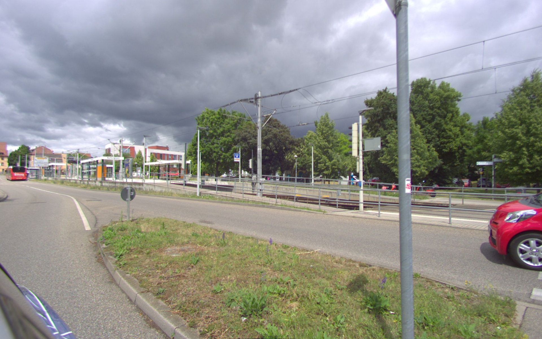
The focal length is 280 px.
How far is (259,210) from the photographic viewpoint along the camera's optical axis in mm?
11044

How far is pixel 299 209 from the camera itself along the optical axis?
1113 centimetres

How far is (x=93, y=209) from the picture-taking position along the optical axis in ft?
39.3

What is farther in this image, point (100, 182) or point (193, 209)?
point (100, 182)

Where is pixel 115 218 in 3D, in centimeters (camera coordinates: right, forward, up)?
(-500, 933, -159)

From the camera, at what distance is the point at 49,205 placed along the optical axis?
13730 mm

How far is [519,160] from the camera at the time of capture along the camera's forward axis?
20383mm

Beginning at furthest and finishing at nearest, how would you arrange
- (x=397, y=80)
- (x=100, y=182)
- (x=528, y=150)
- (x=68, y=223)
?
1. (x=100, y=182)
2. (x=528, y=150)
3. (x=68, y=223)
4. (x=397, y=80)

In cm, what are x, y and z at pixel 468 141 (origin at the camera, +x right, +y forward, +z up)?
(2256, 3147, 288)

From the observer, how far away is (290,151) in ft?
124

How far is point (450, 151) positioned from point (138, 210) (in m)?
34.0

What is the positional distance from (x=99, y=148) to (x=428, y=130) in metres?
44.2

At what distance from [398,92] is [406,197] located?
19.8 metres

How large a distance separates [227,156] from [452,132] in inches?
1172

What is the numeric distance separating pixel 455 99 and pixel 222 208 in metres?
32.3

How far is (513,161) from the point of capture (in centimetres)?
2056

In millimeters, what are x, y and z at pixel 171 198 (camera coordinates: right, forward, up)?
(-5848, 17320, -1796)

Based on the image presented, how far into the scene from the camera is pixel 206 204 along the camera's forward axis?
1333 centimetres

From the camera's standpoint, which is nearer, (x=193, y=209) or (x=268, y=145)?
(x=193, y=209)

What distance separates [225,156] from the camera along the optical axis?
44.3 m

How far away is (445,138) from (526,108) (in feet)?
35.8

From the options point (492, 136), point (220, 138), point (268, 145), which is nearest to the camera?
point (492, 136)

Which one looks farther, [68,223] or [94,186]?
[94,186]
